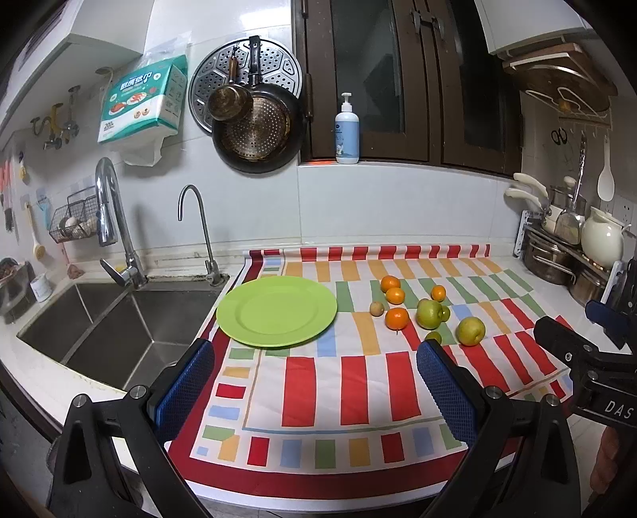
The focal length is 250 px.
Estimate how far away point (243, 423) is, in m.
0.246
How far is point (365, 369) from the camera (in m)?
0.322
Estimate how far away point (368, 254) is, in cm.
63.5
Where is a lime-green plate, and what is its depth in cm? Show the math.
Location: (268, 312)
Edge pixels: (216, 311), (336, 311)
Apparent size = 336 - 216 = 120 px
Physical size ≈ 21.7 cm
Distance from the camera = focal length × physical size / apparent size = 250 × 21.7 / 120 = 45.2 cm
